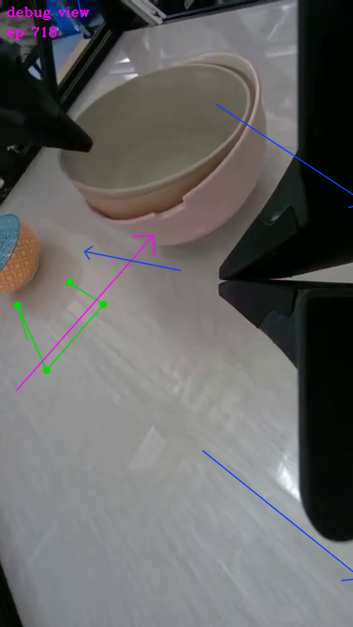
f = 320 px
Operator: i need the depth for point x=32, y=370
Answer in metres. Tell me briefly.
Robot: Close to 0.394 m.
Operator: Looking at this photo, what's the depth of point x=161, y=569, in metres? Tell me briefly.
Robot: Estimated at 0.232 m.
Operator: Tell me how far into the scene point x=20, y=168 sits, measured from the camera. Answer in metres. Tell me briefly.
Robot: 0.633 m, roughly.
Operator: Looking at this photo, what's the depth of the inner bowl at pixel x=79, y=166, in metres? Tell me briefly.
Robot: 0.293 m from the camera.
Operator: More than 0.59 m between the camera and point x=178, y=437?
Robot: no
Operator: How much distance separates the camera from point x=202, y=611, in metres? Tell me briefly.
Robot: About 0.209 m.
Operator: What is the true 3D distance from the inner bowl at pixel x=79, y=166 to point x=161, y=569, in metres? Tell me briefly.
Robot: 0.341 m
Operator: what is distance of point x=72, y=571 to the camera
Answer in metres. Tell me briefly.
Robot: The depth is 0.265 m.
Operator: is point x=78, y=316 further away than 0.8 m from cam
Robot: no
